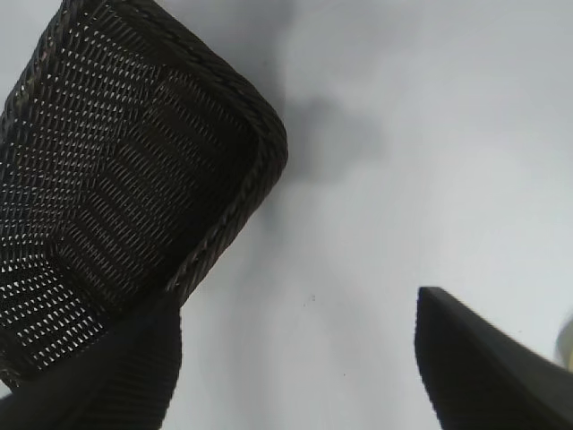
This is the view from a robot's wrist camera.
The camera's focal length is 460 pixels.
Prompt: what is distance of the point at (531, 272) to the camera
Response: approx. 11.7 in

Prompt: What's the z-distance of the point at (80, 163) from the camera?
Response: approx. 14.6 in

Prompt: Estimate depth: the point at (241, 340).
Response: approx. 14.3 in

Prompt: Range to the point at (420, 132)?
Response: approx. 12.4 in

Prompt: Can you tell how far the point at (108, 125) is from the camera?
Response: approx. 14.5 in

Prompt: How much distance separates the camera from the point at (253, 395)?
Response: approx. 14.1 in

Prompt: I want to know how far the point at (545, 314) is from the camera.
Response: approx. 11.7 in

